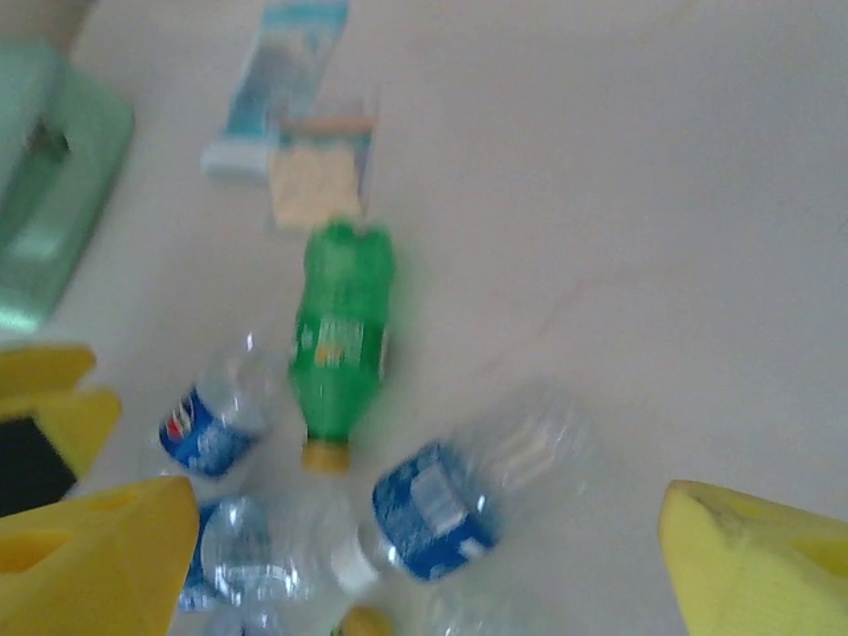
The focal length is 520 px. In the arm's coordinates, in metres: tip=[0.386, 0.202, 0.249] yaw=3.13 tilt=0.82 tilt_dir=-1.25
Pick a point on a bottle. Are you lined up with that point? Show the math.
Bottle: pixel (349, 264)
Going straight down, the gripper lands at: (556, 487)
Error right in the picture ≈ -0.112 m
Error up in the picture ≈ 0.131 m
Picture right, in the arm's axes = (cos(yaw), sin(yaw)) = (cos(3.13), sin(3.13)) = (-1.000, 0.012)
Picture up, in the arm's axes = (-sin(yaw), cos(yaw)) = (-0.012, -1.000)
Move = error right × picture right + error up × picture up = -0.112 × (-1.000, 0.012) + 0.131 × (-0.012, -1.000) = (0.110, -0.132) m
Target = tip + move = (0.386, 0.202) + (0.110, -0.132) = (0.496, 0.070) m
Distance to move = √(0.110² + (-0.132)²) = 0.172 m
Lined up (within 0.02 m)? 0.172 ≥ 0.02, so no
